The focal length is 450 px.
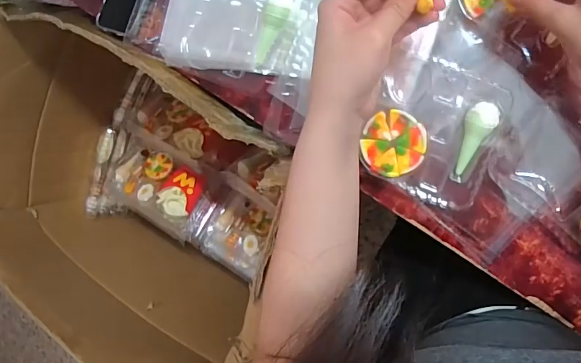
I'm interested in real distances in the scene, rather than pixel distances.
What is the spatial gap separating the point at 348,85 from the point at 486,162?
0.503 ft

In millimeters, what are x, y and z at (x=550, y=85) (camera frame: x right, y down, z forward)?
(221, -92, 338)

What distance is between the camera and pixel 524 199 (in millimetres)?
349

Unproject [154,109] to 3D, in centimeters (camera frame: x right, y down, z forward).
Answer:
(-26.5, -13.8, 81.9)

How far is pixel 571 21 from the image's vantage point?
239mm

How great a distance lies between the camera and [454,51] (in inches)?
14.58

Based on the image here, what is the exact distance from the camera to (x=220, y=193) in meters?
0.81

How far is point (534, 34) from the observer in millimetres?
333

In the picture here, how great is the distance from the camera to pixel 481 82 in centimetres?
36.1

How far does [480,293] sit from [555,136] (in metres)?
0.17

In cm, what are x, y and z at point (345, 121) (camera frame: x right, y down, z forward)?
(3.7, -4.2, 31.3)

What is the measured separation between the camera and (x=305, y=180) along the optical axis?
330 mm

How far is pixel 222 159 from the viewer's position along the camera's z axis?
2.644 ft

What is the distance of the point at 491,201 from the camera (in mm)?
364
